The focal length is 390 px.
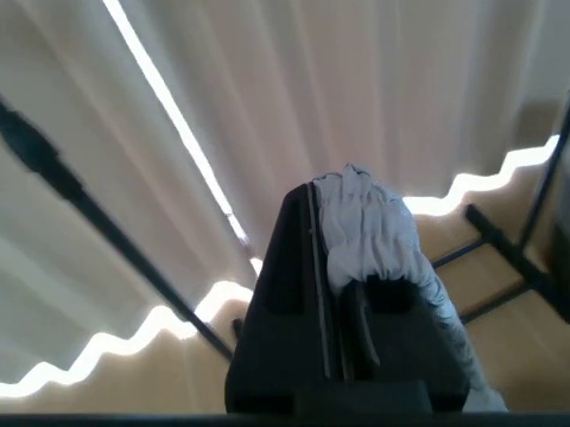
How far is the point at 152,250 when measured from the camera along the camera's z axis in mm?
936

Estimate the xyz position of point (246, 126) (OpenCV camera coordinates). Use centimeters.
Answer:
(-7.8, -18.1, 80.2)

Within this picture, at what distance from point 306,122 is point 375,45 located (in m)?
0.20

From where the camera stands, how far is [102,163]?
74.8 centimetres

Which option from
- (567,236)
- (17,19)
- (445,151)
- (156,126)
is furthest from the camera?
(445,151)

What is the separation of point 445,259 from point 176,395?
81.6 cm

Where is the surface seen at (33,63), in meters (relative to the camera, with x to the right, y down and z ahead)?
(-0.384, -0.230, 0.596)

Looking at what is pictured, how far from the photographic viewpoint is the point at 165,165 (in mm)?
781

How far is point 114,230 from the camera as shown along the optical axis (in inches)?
17.94

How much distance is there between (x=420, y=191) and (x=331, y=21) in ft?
1.99

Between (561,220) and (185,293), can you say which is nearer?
(561,220)

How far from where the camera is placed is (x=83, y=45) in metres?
0.59

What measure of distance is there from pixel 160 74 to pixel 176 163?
18.3 centimetres

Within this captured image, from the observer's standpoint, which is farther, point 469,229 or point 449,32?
point 469,229

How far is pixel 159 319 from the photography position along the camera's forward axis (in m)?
1.15

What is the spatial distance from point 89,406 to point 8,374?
0.25 m

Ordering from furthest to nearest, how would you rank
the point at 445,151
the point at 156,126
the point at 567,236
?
the point at 445,151 > the point at 567,236 > the point at 156,126

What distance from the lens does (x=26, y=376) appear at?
3.676 feet

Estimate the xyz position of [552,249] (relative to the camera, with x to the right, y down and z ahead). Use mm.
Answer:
(661, 89, 929)

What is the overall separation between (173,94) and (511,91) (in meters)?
0.83

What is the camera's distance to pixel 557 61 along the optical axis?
37.46 inches

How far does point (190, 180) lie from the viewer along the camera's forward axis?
2.659ft

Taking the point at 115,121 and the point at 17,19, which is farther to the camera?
the point at 115,121
